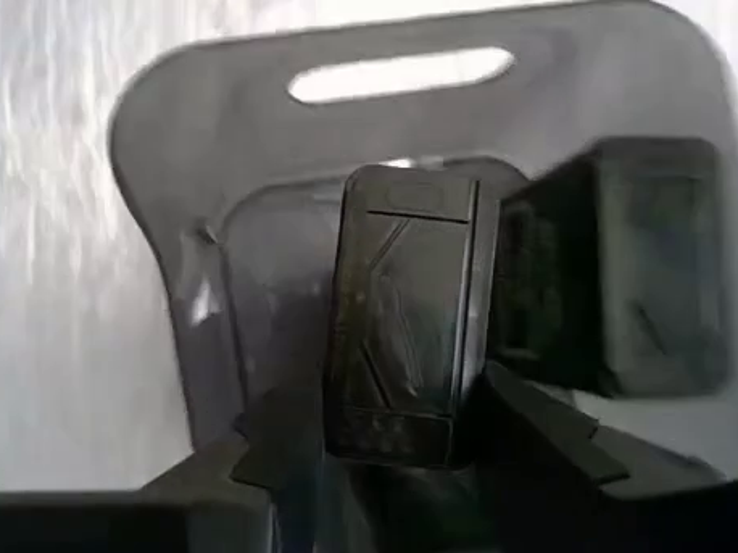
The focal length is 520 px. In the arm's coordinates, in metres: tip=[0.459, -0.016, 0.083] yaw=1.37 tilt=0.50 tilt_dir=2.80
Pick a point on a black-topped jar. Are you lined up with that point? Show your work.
Black-topped jar: at (405, 307)
Going straight down, the gripper lands at: (395, 381)
Gap right in the image: about 0.000 m
Gap up in the image: about 0.014 m
Image right, in the arm's axes = (cos(yaw), sin(yaw)) = (cos(1.37), sin(1.37)) = (0.199, 0.980)
Image up, in the arm's axes = (-sin(yaw), cos(yaw)) = (-0.980, 0.199)
Move = gap right * image right + gap up * image up = 0.000 * (0.199, 0.980) + 0.014 * (-0.980, 0.199) = (-0.014, 0.003) m
New position = tip + move = (0.459, -0.016) + (-0.014, 0.003) = (0.445, -0.013) m
Length of the move = sqrt((-0.014)^2 + 0.003^2) = 0.014 m
Lined up (within 0.02 m)? 0.014 < 0.02, so yes
